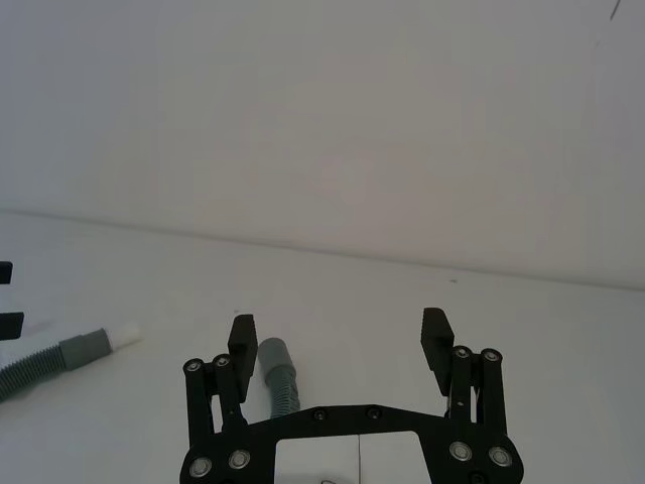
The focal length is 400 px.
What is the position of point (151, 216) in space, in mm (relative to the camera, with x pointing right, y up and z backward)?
(-267, 40, -610)

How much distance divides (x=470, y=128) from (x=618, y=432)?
337mm

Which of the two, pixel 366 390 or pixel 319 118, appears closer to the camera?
pixel 366 390

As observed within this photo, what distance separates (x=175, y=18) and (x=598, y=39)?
46.7 centimetres

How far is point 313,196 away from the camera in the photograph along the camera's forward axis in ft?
1.801

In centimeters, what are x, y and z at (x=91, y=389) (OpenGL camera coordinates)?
(-21.0, -13.3, -35.2)

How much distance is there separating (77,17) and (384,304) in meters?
0.511

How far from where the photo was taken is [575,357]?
0.411 meters

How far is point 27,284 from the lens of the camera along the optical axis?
0.471 m

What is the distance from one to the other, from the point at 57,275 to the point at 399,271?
1.419 ft

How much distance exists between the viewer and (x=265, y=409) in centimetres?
34.0

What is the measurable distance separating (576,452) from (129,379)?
0.393 meters

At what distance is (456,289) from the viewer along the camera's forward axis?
49.6cm

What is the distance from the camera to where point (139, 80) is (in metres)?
0.507

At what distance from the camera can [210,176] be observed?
561 mm

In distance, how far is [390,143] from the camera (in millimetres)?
495

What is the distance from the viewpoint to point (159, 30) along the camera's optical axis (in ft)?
1.553

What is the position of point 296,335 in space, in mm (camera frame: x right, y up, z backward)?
(-29, -99, -419)

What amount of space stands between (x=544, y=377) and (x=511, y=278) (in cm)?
16.4

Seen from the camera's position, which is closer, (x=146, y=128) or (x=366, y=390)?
(x=366, y=390)
